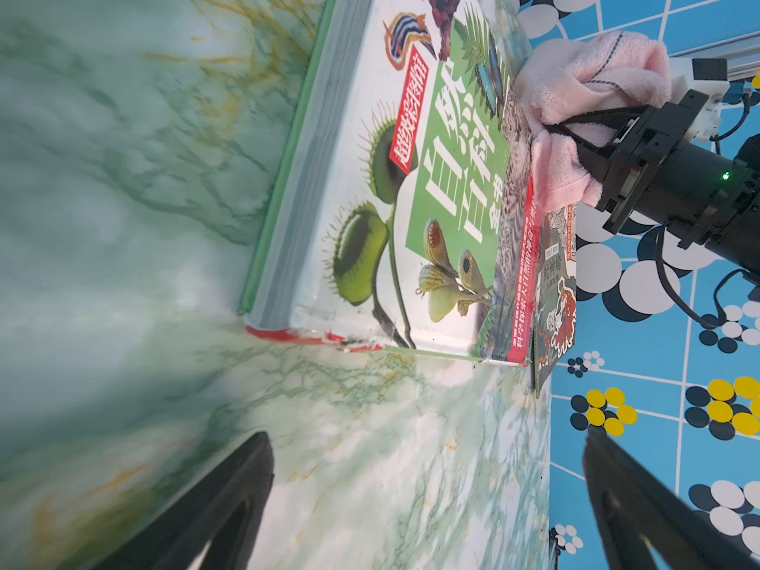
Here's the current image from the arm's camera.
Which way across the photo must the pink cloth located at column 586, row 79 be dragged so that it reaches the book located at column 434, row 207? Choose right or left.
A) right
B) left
B
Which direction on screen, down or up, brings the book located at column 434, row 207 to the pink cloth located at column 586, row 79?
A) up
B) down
A
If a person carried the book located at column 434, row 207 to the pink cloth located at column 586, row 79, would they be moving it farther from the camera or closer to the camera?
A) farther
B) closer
A
